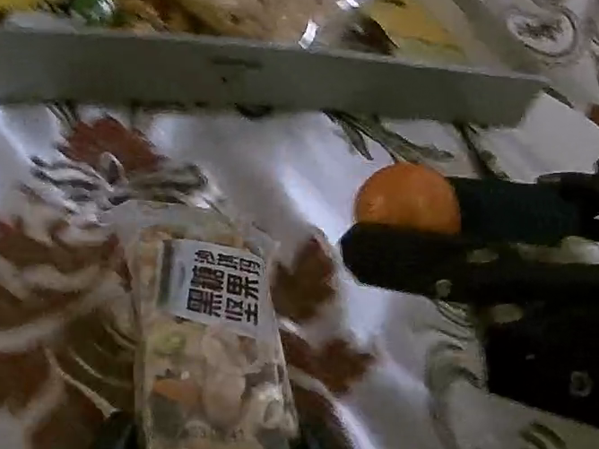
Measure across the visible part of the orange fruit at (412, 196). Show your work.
True size ≈ 3.1 cm
Edge pixels: (357, 190), (457, 202)
Size in the image = √((457 - 357)² + (202 - 190)²) = 101 px
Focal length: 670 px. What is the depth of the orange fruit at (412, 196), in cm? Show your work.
Depth = focal length · true size / size in the image = 670 · 3.1 / 101 = 20.6 cm
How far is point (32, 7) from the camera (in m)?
0.272
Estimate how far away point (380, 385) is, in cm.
22.5
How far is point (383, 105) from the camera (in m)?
0.311
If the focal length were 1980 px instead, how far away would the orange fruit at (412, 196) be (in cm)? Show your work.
Depth = focal length · true size / size in the image = 1980 · 3.1 / 101 = 60.8 cm
